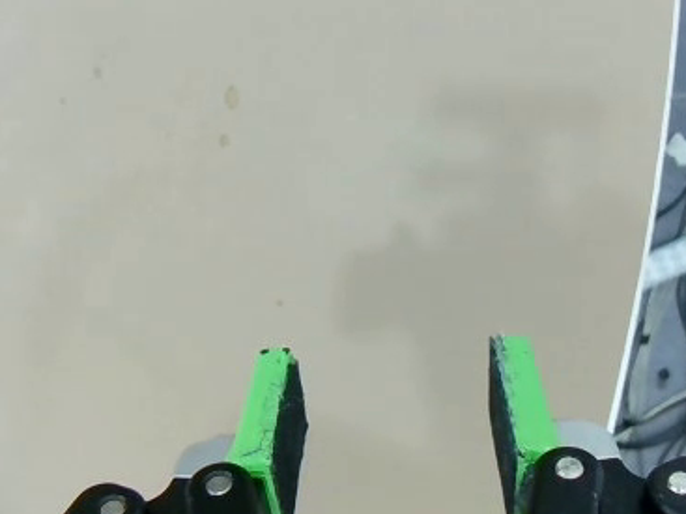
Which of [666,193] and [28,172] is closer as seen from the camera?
[28,172]

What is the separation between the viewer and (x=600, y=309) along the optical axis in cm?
34.3

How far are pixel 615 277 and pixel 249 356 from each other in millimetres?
201

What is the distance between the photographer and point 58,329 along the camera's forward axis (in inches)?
14.66

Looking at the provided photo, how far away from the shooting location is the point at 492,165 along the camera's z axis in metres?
0.335

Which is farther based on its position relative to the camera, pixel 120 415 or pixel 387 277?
pixel 120 415

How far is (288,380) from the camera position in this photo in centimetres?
13.9

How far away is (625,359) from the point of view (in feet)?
1.138

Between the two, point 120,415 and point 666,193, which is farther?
point 666,193

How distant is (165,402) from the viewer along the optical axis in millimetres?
374

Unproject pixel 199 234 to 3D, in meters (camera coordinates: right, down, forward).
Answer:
(-0.076, -0.012, 0.355)

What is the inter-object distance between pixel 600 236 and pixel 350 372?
0.152 metres

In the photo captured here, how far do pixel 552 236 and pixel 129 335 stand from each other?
23.7 cm

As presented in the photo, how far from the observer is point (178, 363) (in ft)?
1.211

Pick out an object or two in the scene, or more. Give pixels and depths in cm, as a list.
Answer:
- bare table (161, 49): 33.9 cm

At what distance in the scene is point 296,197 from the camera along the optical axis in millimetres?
346

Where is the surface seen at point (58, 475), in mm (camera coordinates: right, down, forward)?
(-182, 139, 392)

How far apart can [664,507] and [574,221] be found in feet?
0.853
